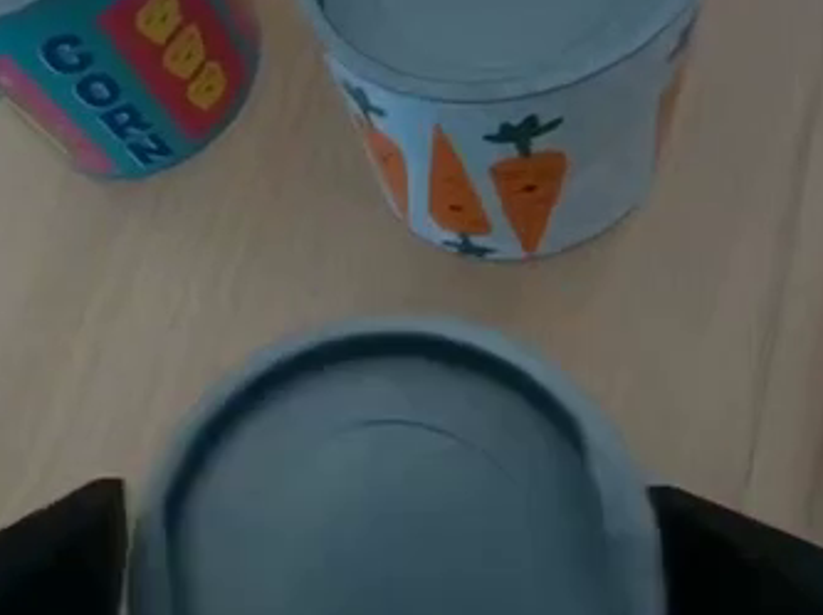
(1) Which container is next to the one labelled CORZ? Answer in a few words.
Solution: The one with carrot pictures
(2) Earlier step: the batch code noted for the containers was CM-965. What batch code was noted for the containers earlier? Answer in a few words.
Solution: Batch code CM-965
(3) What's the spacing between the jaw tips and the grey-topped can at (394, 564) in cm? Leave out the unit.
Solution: 1.3
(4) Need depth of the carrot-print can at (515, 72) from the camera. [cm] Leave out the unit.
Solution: 11.5
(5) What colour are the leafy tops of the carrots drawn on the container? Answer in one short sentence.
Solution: The leafy tops are dark green.
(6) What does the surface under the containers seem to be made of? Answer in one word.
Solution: Wood
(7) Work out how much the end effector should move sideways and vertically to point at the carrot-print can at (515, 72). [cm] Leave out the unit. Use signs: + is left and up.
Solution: -1.7, +5.9
